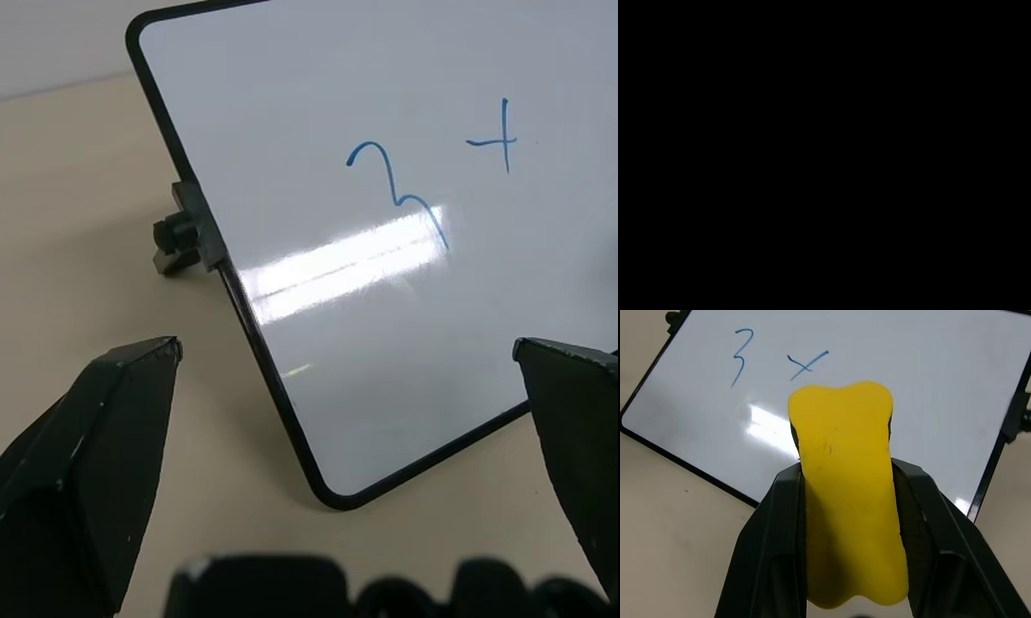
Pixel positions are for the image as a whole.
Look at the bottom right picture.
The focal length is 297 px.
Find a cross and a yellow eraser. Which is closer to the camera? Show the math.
Cross: pixel (808, 362), depth ≈ 23.0 cm
Yellow eraser: pixel (843, 431), depth ≈ 9.2 cm
Depths: 9.2 < 23.0
Closer: yellow eraser
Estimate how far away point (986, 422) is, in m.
0.192
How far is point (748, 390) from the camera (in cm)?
23.4
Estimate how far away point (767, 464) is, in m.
0.213
